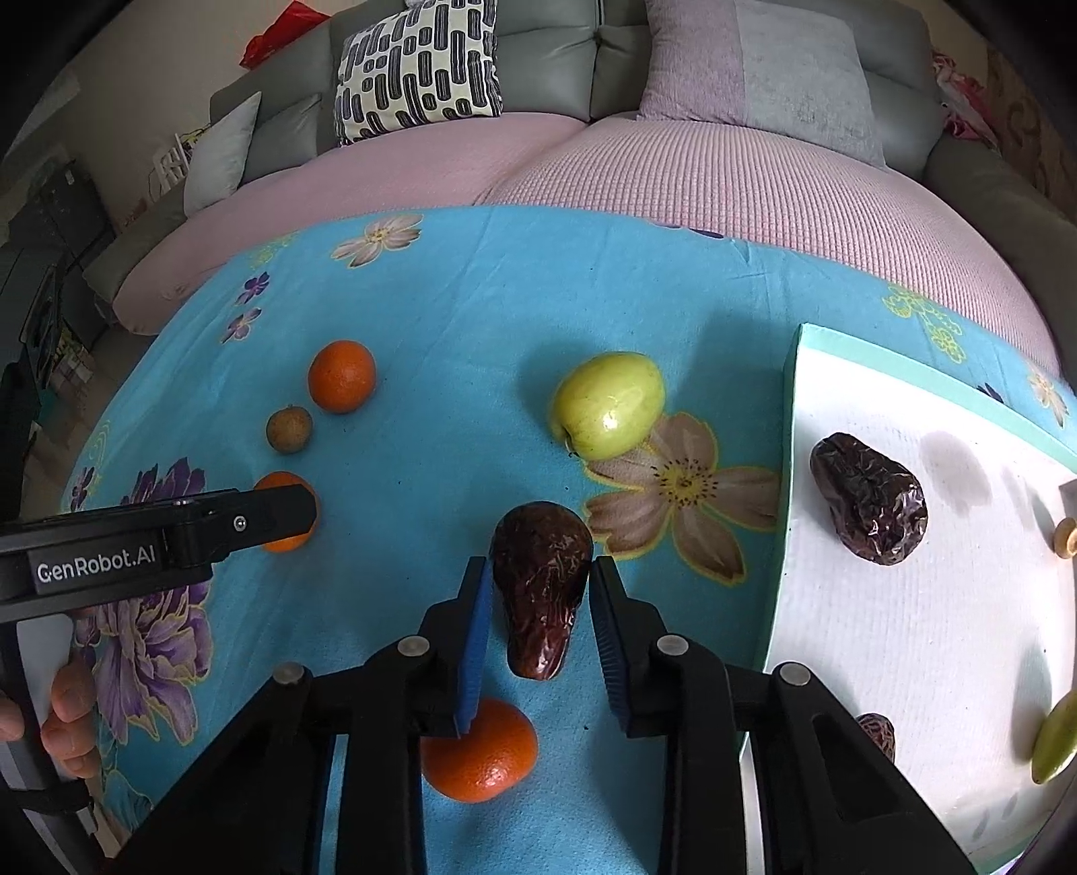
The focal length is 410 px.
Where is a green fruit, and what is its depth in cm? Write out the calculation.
Location: (607, 405)
Edge pixels: (585, 362), (629, 449)
Size in the image = sqrt((629 - 585)^2 + (449 - 362)^2) = 97 px
Physical size ≈ 3.7 cm
Depth = focal length * physical size / size in the image = 410 * 3.7 / 97 = 15.6 cm
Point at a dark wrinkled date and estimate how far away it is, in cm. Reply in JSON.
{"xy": [540, 548], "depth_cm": 11.8}
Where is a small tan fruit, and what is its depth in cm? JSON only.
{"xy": [289, 427], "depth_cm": 18.3}
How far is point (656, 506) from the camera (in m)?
0.152
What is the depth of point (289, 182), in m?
0.558
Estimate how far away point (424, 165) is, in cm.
43.5
